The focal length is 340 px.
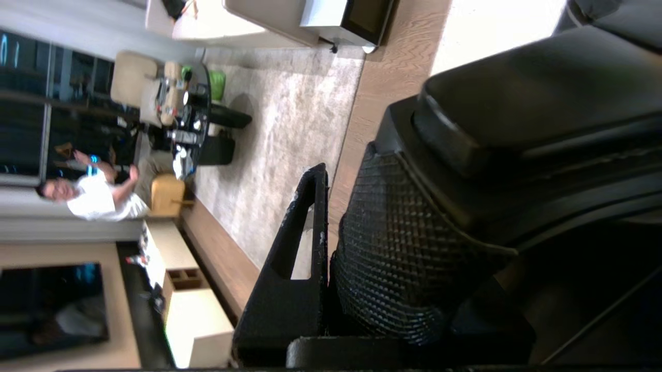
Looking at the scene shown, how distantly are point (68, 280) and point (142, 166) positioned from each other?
1.35 m

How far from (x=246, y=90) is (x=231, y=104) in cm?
30.1

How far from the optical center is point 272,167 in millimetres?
2501

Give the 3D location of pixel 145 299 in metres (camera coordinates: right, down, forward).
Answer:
(-1.831, 1.077, 3.259)

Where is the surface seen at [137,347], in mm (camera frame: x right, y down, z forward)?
(-1595, 1301, 2721)

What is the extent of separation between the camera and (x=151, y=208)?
11.793 ft

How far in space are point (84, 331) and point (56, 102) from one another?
8.427ft

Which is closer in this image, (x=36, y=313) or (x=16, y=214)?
(x=36, y=313)

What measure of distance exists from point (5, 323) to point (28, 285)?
516 mm

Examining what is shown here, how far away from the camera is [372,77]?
1.73m

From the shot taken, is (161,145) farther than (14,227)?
Yes

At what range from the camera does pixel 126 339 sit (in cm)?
277.2

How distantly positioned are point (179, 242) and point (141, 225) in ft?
3.24

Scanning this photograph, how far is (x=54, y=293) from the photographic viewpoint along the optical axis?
10.003 feet

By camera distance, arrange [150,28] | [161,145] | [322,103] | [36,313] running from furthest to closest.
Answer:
[161,145] → [150,28] → [36,313] → [322,103]

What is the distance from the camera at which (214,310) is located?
263.2 cm

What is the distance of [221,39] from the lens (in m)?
2.35

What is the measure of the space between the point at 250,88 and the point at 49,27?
231.8cm

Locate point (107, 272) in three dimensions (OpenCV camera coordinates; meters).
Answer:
(-2.386, 0.883, 3.536)

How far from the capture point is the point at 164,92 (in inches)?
133.94

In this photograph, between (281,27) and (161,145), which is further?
(161,145)

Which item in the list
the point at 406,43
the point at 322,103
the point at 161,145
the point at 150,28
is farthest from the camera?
the point at 161,145

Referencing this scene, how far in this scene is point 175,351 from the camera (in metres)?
2.54
